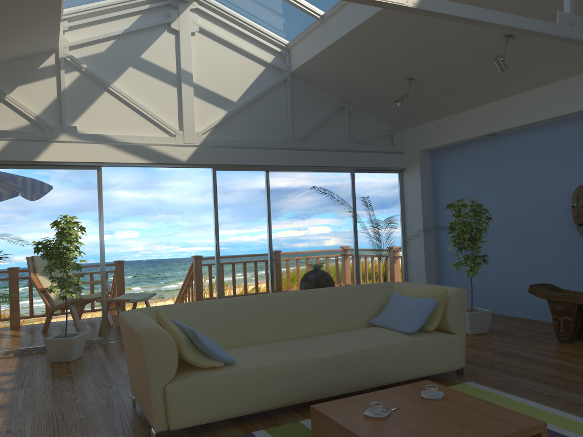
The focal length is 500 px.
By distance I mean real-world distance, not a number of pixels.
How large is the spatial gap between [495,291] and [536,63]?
275 cm

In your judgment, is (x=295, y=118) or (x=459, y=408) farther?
(x=295, y=118)

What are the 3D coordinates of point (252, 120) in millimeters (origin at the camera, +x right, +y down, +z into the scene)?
(-501, -1255, 6490)

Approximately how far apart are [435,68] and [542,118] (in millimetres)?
1250

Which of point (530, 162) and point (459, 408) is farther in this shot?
point (530, 162)

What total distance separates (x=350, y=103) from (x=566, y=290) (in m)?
3.68

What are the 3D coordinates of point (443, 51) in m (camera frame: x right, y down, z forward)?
(1.59, -1.74, 5.27)

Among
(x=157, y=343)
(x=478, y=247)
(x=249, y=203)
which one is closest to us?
(x=157, y=343)

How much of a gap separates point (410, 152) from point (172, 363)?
17.7 feet

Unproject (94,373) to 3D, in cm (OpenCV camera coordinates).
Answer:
(-168, 133, 432)

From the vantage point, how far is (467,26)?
15.7 feet

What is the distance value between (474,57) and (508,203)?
6.08ft

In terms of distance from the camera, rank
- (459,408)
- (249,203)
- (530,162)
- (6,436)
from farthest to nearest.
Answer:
(249,203) > (530,162) > (6,436) > (459,408)

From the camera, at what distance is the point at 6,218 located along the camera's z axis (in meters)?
5.25

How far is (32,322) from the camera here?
5316 mm

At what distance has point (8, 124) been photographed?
208 inches

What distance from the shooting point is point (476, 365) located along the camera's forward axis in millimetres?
4040

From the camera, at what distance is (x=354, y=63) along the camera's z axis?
6.01m

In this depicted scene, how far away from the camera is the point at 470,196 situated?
6580mm

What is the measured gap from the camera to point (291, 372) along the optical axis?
3088 millimetres

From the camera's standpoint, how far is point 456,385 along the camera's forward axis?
11.5 ft

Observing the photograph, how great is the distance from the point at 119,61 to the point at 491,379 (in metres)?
5.01

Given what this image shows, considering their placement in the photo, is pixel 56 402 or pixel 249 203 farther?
pixel 249 203
